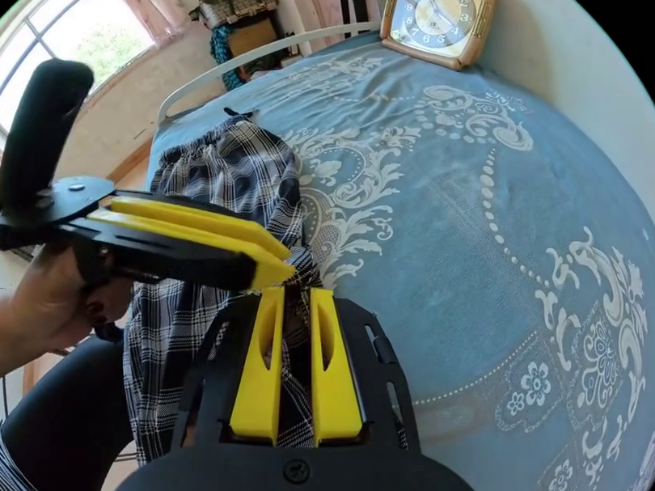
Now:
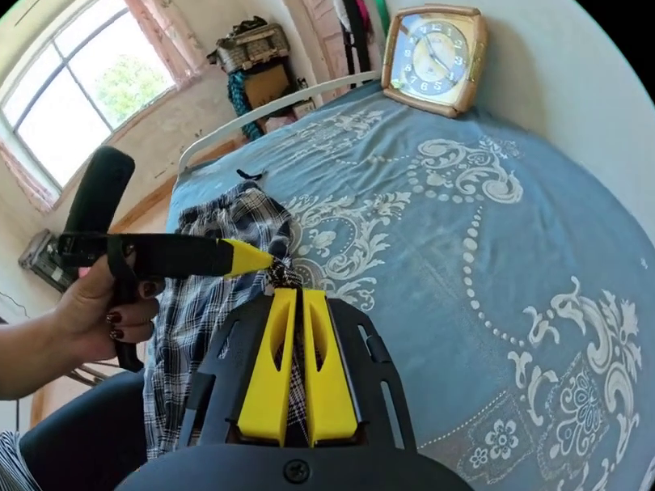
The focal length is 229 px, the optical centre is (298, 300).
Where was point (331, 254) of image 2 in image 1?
[338, 183]
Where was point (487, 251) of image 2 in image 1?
[504, 189]
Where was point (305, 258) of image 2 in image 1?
[307, 187]
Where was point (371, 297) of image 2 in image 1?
[388, 225]
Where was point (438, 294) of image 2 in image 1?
[461, 225]
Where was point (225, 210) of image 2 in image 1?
[211, 146]
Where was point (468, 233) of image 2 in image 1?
[484, 170]
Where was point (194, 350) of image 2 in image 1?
[180, 300]
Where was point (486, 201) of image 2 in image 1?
[498, 144]
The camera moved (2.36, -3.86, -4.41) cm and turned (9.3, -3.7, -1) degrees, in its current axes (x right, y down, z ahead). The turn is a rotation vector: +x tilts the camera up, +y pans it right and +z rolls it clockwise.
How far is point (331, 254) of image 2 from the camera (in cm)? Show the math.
Same point in image 1: (338, 183)
Lens distortion: too large to triangulate
Estimated depth: about 34.2 cm
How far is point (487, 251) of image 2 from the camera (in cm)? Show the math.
Same point in image 1: (504, 189)
Lens distortion: too large to triangulate
Estimated depth: about 25.1 cm
